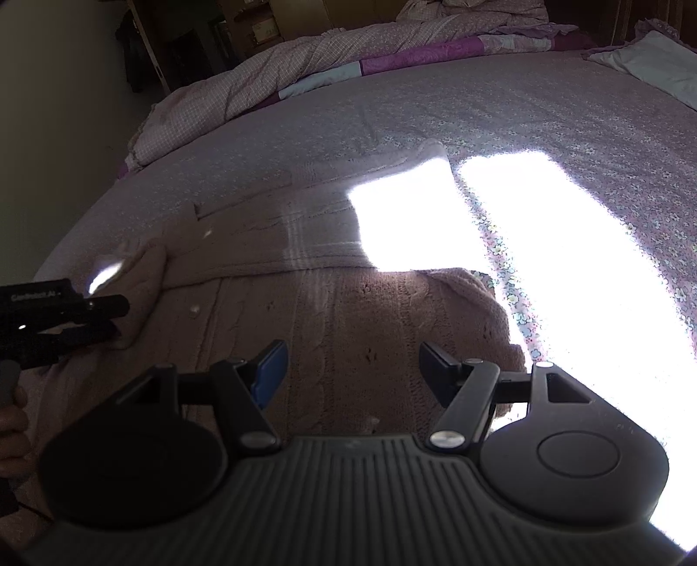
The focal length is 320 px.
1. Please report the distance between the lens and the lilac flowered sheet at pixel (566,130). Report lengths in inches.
12.0 inches.
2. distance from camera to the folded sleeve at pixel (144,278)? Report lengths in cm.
28.1 centimeters.
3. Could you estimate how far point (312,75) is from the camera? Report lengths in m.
0.898 meters.
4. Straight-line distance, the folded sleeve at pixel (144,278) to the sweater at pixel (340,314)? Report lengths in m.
0.224 meters.
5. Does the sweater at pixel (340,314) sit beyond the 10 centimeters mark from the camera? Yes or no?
Yes.
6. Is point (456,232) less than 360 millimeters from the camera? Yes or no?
Yes.
